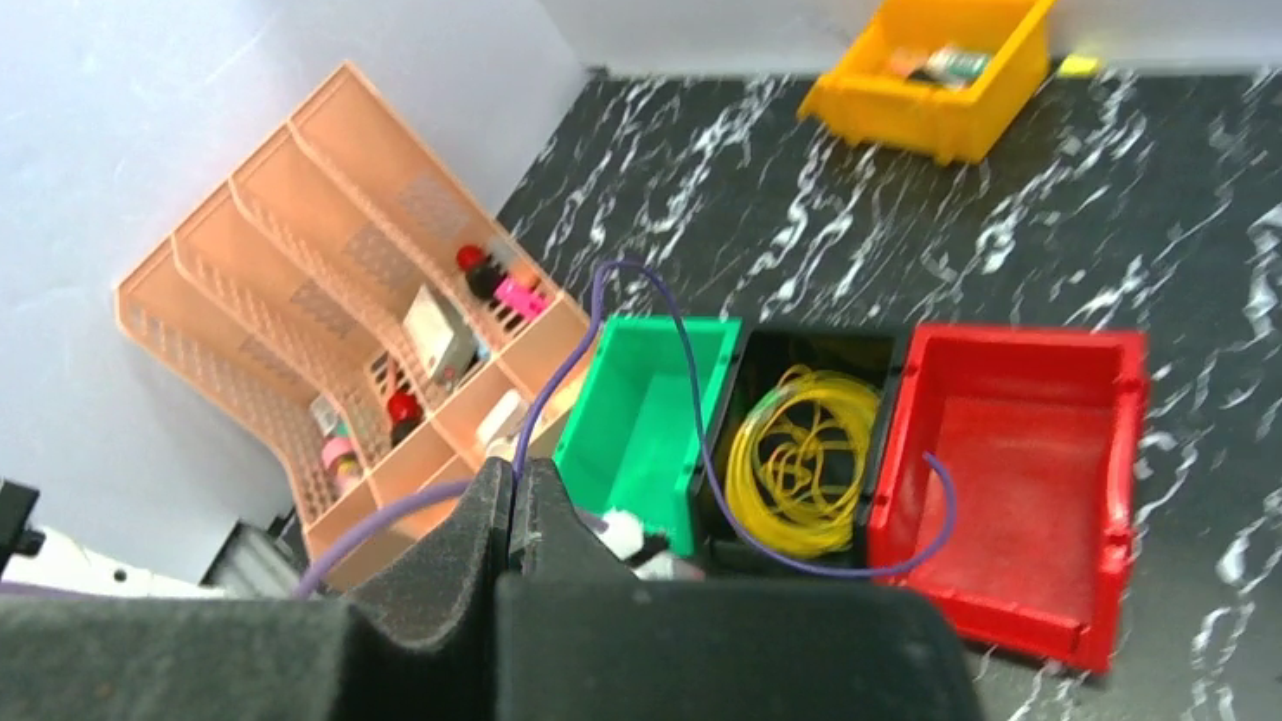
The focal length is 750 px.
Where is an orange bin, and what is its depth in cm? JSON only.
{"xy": [980, 16], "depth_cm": 61.4}
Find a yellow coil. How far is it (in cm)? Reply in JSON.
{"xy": [796, 524], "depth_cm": 52.4}
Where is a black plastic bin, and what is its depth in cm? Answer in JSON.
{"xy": [864, 351], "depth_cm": 52.0}
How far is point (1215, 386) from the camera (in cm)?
44.9
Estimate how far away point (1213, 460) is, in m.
0.431
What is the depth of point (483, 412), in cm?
67.8
